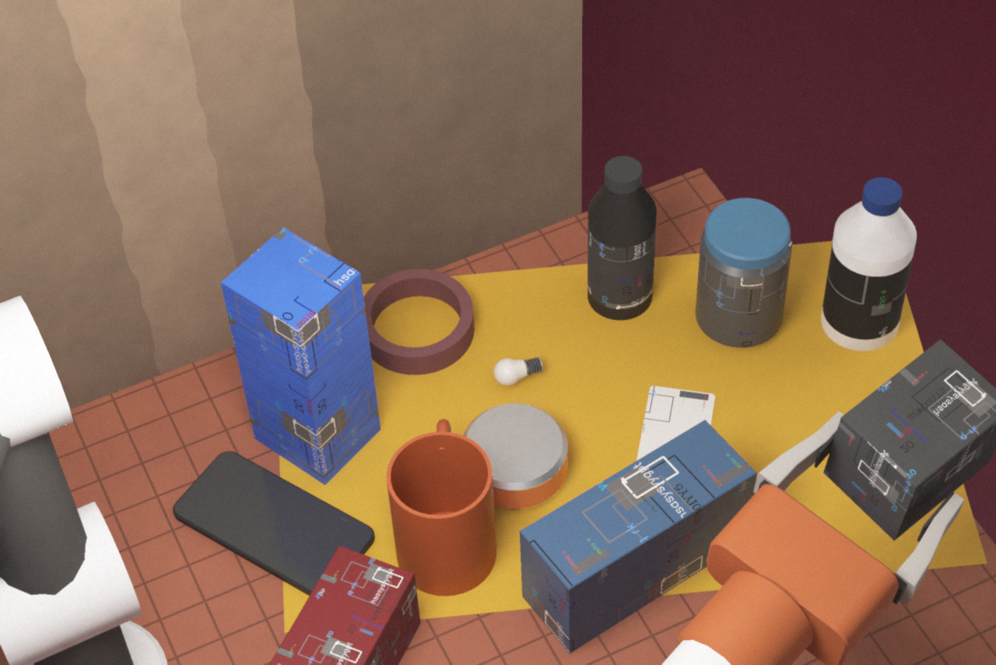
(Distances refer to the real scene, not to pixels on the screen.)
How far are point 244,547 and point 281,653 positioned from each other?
6.03 inches

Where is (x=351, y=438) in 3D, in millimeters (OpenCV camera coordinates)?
(-117, 85, 1549)

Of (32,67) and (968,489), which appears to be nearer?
(32,67)

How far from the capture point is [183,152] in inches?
71.63

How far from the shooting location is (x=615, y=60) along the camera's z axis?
125.19 inches

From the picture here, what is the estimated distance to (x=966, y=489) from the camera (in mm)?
2623

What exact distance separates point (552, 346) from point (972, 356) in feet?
4.256

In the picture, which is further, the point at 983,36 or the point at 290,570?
the point at 983,36

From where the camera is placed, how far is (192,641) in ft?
4.808

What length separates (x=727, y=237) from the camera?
1553 millimetres

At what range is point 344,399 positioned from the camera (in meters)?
1.508

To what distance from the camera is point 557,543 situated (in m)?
1.401

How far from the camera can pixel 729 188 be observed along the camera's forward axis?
2.990m

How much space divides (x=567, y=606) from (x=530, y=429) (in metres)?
0.186

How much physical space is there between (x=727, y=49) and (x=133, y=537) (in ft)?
6.222

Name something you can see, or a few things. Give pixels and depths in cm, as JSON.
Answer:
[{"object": "box", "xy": [632, 535], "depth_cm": 140.4}, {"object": "jar", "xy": [743, 272], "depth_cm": 155.1}]

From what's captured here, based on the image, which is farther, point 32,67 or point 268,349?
point 32,67

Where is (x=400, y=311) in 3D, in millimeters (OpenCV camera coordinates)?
(-84, -18, 1664)
